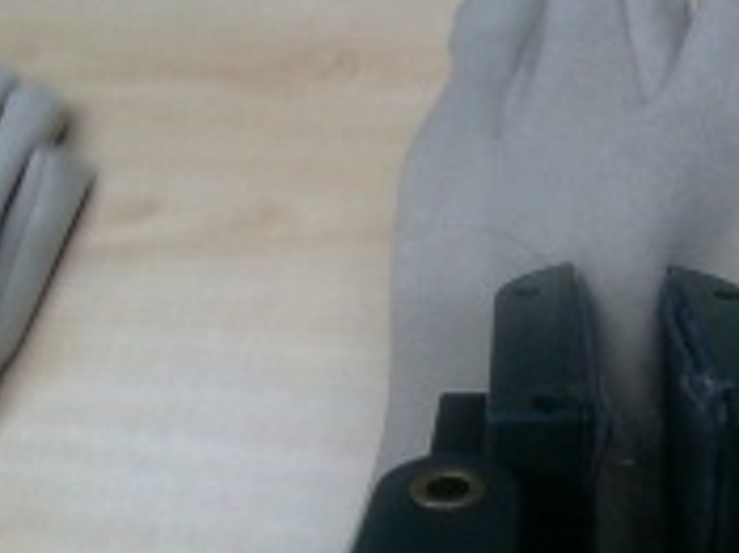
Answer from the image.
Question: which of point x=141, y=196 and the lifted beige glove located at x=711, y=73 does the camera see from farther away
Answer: point x=141, y=196

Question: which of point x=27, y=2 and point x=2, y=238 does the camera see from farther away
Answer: point x=27, y=2

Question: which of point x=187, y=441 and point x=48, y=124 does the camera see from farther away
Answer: point x=48, y=124

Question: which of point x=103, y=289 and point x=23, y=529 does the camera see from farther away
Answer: point x=103, y=289

